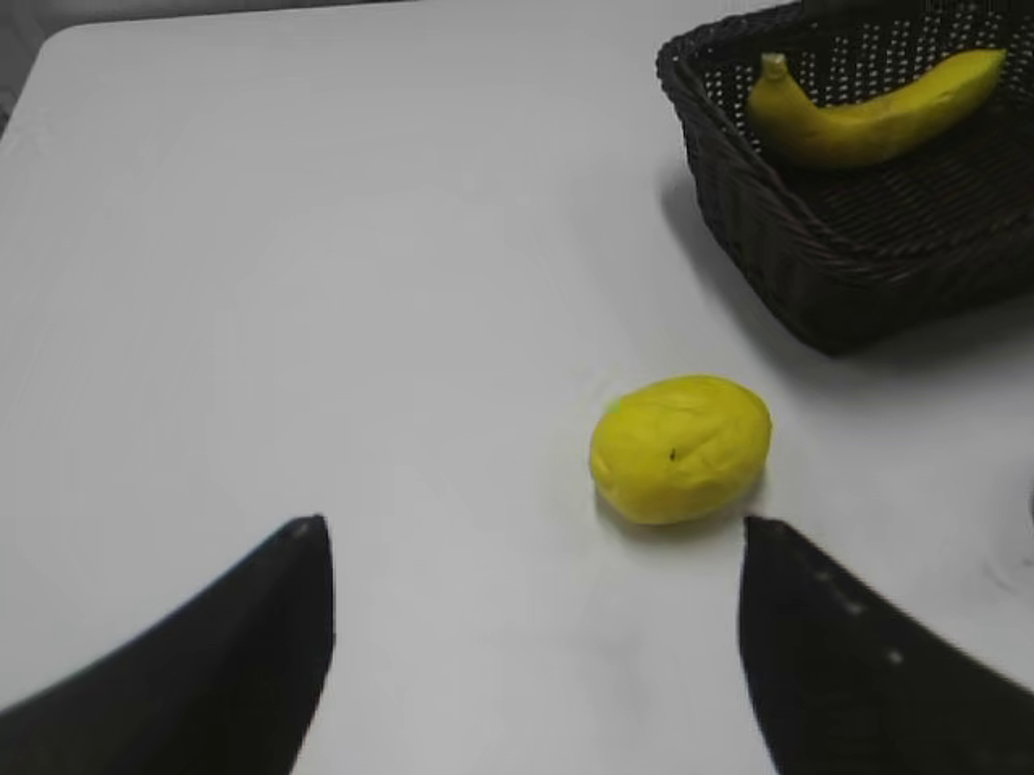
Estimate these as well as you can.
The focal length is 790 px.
Query: Is the width of the yellow-green lemon above 0.05 metres?
Result: yes
Query: Measure the straight-line distance from the yellow-green lemon seen at (680, 449) to the basket seen at (808, 259). Give it in metres. Leave out the unit.
Result: 0.102
